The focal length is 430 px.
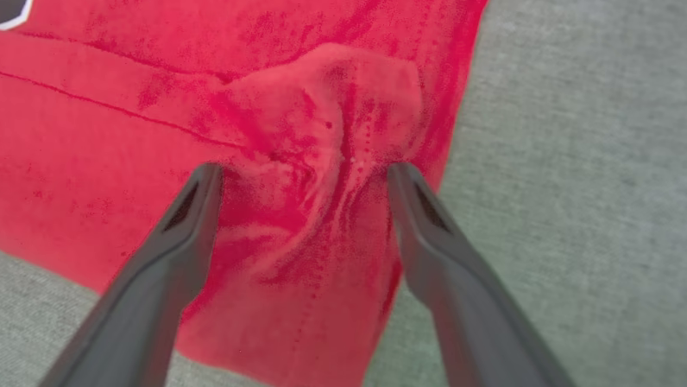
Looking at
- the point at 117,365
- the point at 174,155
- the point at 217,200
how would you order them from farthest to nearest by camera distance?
the point at 174,155, the point at 217,200, the point at 117,365

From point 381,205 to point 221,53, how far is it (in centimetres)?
6.5

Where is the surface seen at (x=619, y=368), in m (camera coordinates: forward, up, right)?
(0.116, -0.044, 0.069)

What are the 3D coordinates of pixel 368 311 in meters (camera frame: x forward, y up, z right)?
(0.117, -0.031, 0.006)

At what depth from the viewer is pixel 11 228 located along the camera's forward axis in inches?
4.91

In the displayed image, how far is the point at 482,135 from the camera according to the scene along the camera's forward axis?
117 mm

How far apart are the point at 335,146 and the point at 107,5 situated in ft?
0.289

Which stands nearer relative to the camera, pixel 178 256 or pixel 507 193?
pixel 178 256

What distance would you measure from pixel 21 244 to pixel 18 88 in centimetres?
5.0

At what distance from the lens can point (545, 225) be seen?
0.380ft

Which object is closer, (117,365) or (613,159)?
(117,365)

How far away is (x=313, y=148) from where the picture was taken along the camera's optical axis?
11.1cm

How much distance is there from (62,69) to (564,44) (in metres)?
0.148

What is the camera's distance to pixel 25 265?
0.127 meters

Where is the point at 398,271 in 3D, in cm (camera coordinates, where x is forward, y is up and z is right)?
(11.7, -2.1, 1.4)

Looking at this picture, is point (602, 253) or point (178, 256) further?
point (602, 253)

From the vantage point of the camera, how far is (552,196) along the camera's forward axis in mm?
116

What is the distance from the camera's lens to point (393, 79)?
0.110 metres

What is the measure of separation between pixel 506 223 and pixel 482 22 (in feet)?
0.182

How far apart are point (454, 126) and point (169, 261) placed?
80mm

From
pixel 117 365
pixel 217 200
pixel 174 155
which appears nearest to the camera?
pixel 117 365

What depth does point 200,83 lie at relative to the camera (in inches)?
4.70

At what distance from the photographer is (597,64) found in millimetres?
116
